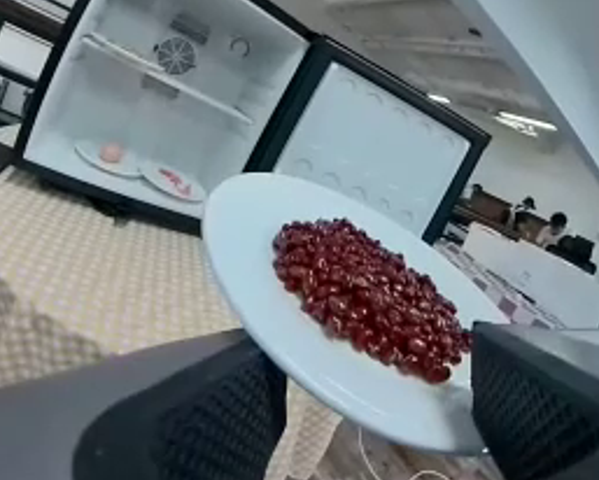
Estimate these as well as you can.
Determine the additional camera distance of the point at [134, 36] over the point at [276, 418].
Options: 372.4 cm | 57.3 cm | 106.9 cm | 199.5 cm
57.3 cm

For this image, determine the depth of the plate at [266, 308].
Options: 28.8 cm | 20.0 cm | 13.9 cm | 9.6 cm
9.6 cm

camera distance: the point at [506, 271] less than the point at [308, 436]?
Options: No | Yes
No

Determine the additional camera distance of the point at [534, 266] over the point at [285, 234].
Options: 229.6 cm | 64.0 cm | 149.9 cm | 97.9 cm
149.9 cm

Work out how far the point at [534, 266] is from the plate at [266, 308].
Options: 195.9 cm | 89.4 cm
195.9 cm

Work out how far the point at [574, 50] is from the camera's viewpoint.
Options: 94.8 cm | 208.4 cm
208.4 cm

